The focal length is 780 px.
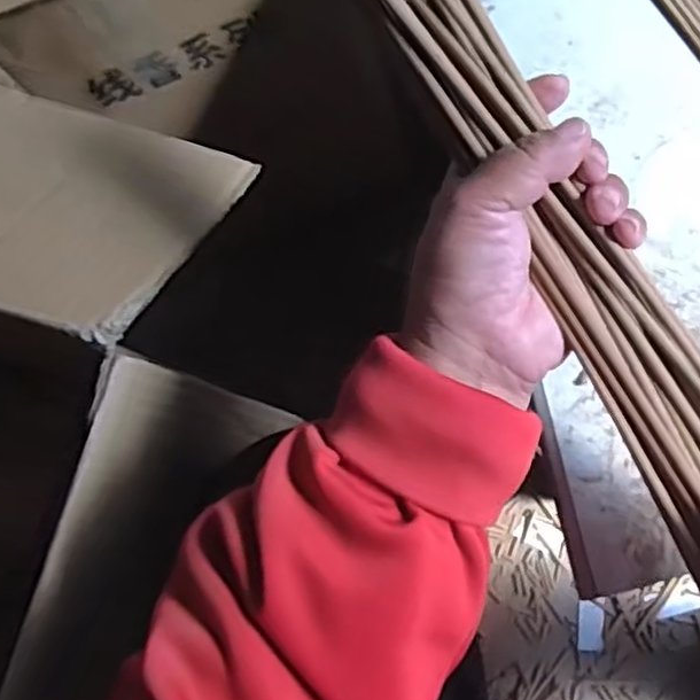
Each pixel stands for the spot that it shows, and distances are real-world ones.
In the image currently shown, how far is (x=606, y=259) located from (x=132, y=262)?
282 millimetres

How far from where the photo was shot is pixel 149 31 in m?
0.607

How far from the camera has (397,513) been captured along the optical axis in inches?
11.28

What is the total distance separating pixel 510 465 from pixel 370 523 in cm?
5.7

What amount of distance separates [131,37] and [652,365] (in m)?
0.468

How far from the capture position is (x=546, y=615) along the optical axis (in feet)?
2.444

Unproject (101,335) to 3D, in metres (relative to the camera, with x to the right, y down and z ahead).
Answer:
(-0.114, -0.006, 0.436)

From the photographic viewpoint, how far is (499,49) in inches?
12.21

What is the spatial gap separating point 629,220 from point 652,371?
60 millimetres

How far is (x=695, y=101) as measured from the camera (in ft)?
1.280

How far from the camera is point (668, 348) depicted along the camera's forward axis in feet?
0.943

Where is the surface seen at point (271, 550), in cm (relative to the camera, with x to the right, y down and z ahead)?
(-2.3, 7.0, 28.5)

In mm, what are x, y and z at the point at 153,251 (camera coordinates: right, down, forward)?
(-99, -53, 477)

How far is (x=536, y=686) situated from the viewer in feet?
2.398

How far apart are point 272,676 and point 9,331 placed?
669mm

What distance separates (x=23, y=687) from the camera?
0.418m

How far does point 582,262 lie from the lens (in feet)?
0.956
